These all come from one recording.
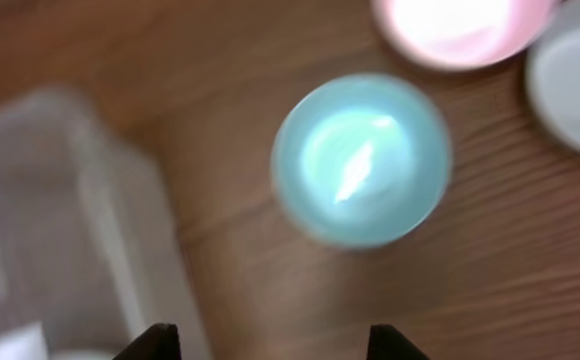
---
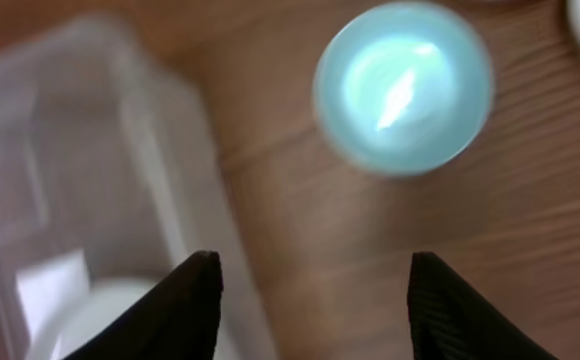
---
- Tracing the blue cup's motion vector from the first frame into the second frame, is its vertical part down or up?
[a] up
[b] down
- [a] up
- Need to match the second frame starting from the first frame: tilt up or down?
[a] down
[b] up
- [a] down
